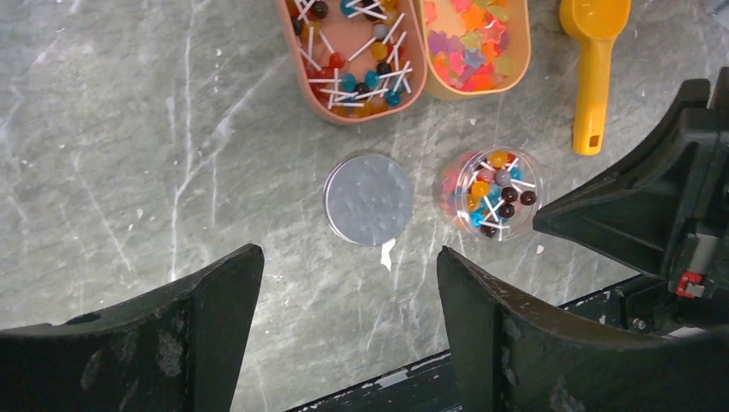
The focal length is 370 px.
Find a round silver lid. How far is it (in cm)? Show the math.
Pixel: (368, 188)
Edge pixels: (368, 154), (368, 245)
Size in pixels = 245 - 154 = 91 px
Real size ≈ 8.2 cm
Distance from the camera = focal length * real size / size in pixels = 370 * 8.2 / 91 = 33.3 cm
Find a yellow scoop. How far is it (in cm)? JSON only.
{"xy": [593, 19], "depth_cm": 34.7}
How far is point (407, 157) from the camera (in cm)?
35.2
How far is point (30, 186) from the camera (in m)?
0.274
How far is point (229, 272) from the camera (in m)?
0.113
